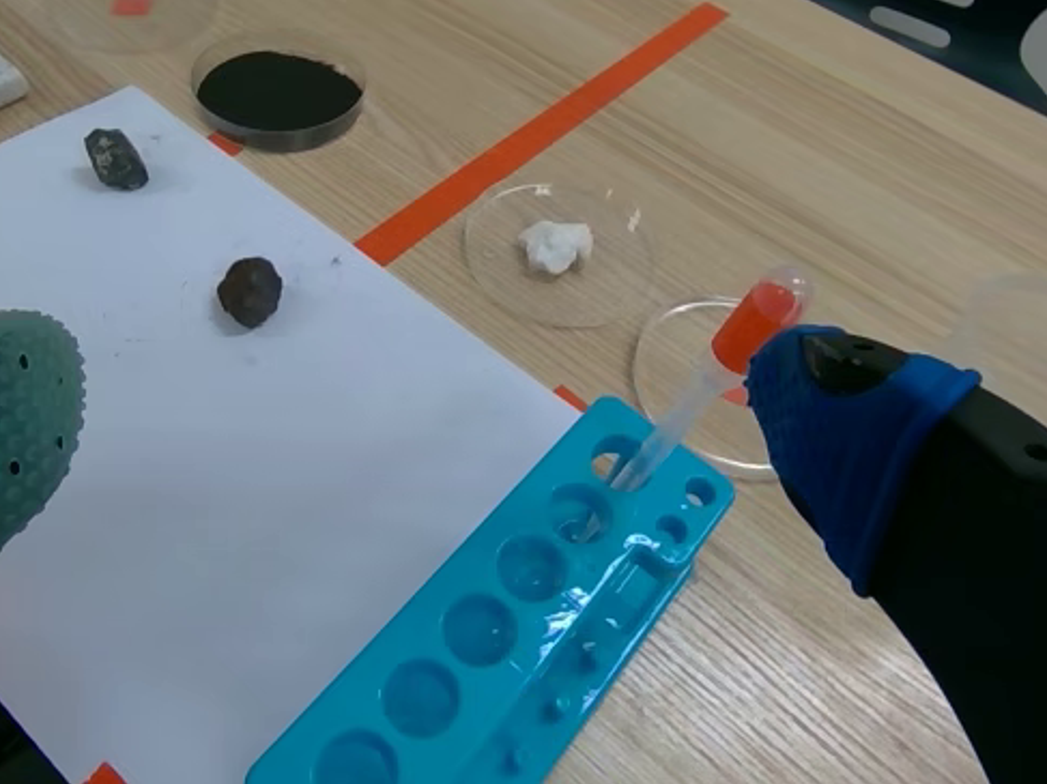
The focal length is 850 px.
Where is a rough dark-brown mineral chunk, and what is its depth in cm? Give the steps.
Position in the image: (252, 288)
Endpoints: (229, 313), (275, 267)
Size in pixels = sqrt((275 - 229)^2 + (313 - 267)^2) = 65 px
Real size ≈ 2.6 cm
Depth = focal length * real size / size in pixels = 850 * 2.6 / 65 = 34.0 cm
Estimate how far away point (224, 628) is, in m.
0.277
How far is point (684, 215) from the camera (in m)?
0.427
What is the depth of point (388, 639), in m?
0.210
